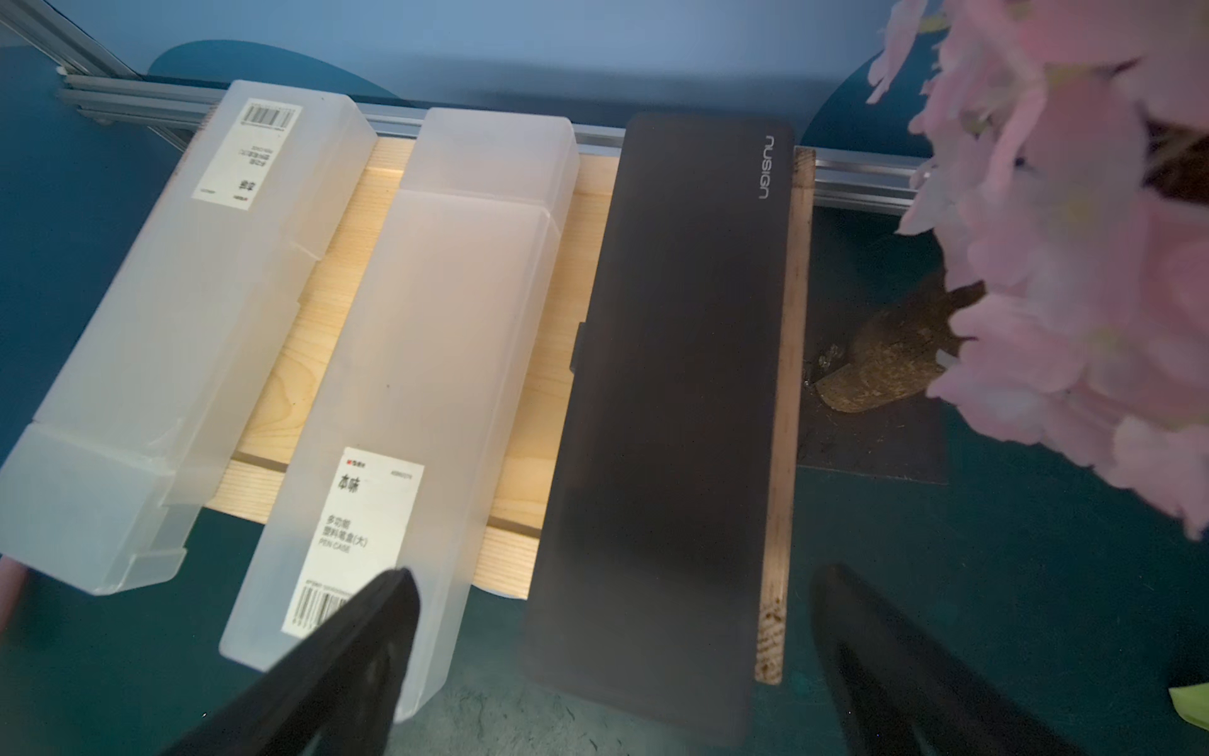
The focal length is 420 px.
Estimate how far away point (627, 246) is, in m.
0.179
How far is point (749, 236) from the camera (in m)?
0.172
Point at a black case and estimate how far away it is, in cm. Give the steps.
Pixel: (623, 521)
Edge pixels: (566, 414), (772, 433)
Span in pixels = √((772 − 566)² + (433 − 414)²) = 207 px
Physical span ≈ 7.4 cm
Depth = focal length × physical span / span in pixels = 420 × 7.4 / 207 = 15.0 cm
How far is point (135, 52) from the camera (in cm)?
46.7
